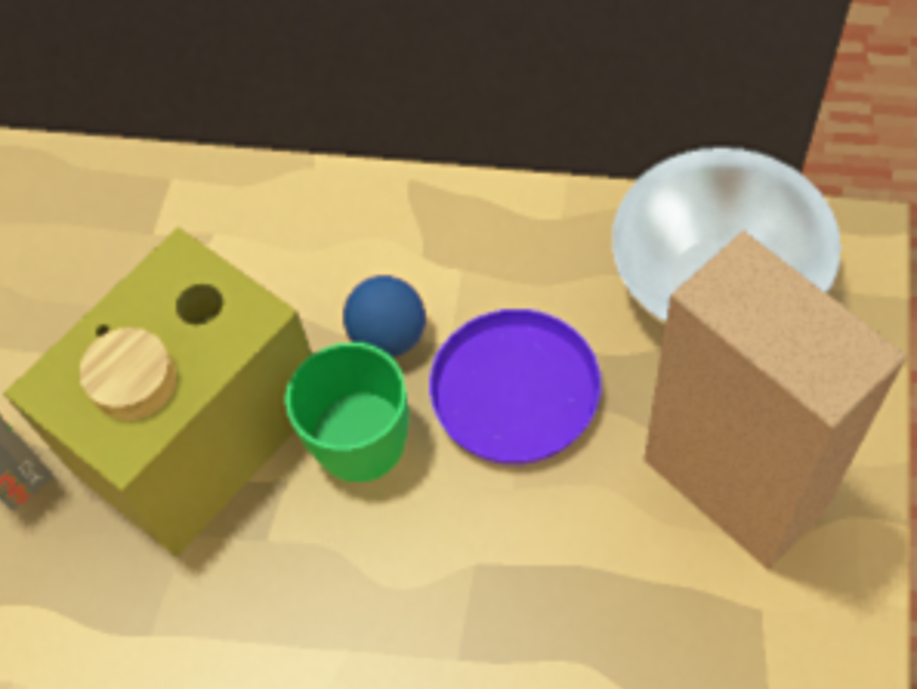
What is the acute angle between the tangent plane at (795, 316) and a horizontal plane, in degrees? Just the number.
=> 0
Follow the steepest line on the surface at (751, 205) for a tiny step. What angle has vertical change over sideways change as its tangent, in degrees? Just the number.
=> 42
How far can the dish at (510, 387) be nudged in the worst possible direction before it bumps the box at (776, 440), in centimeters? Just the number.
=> 2.9
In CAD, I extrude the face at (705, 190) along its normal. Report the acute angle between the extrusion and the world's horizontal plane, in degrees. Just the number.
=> 44
